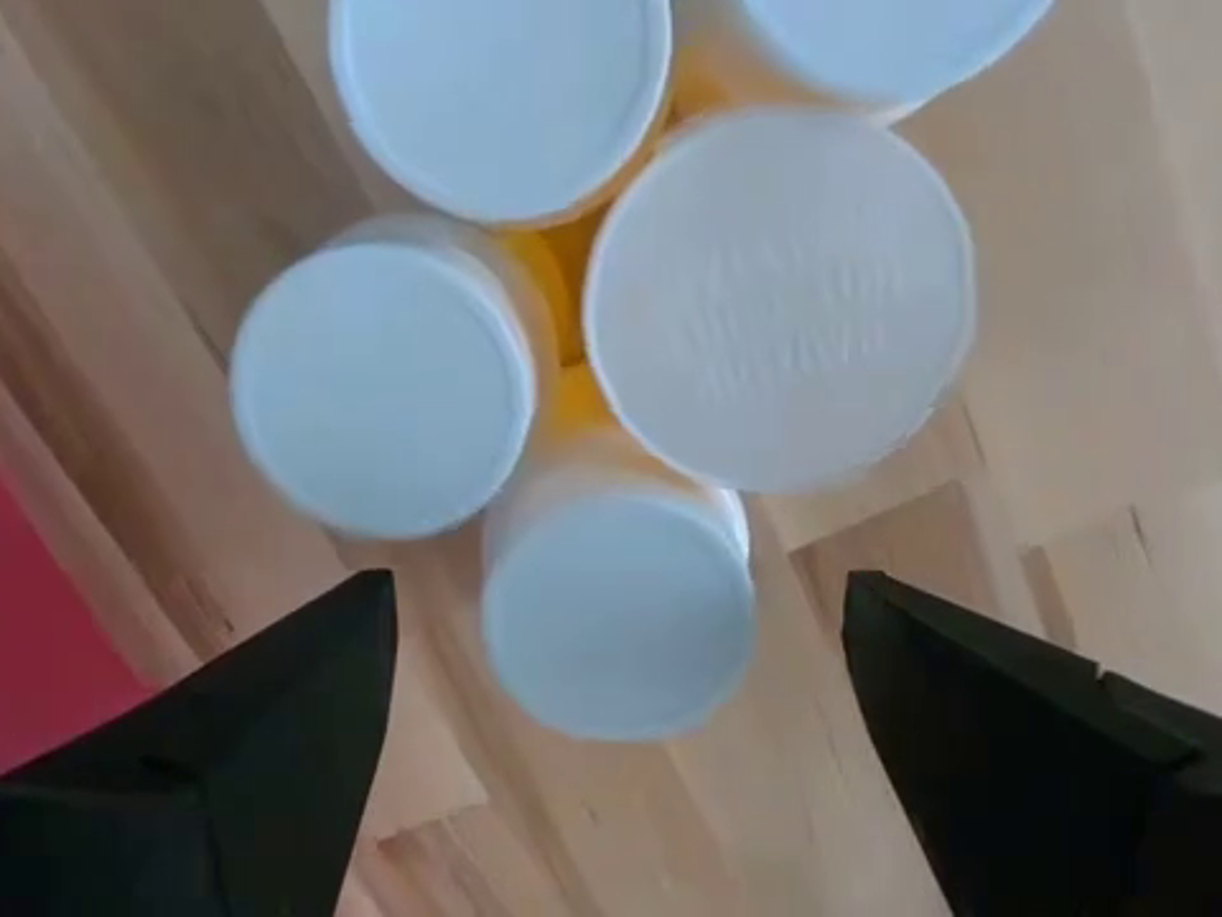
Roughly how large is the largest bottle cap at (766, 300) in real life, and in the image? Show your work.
Physical size ≈ 4.5 cm
Opposite edges: (584, 300), (976, 300)
Size in pixels = 976 − 584 = 392 px
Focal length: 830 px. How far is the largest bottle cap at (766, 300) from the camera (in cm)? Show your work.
Distance = focal length × physical size ÷ size in pixels = 830 × 4.5 ÷ 392 = 9.5 cm
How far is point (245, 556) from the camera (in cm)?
18.2
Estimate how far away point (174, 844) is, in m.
0.06
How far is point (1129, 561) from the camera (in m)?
0.17
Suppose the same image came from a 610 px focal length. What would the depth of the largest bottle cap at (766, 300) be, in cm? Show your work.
Distance = focal length × physical size ÷ size in pixels = 610 × 4.5 ÷ 392 = 7.0 cm
